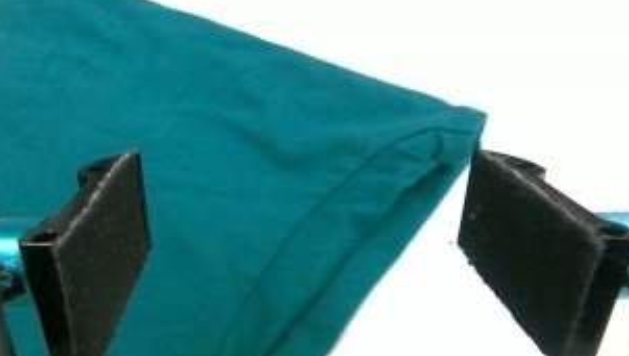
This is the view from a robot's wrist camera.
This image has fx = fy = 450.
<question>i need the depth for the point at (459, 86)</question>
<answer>241 mm</answer>
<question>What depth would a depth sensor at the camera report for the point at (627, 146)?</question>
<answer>208 mm</answer>
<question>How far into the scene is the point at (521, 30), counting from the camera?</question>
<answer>276 mm</answer>
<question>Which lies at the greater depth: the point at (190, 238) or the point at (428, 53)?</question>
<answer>The point at (428, 53)</answer>
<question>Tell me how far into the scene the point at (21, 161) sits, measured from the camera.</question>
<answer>195 mm</answer>
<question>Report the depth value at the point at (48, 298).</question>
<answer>67 mm</answer>
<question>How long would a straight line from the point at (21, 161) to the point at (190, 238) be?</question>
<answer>96 mm</answer>
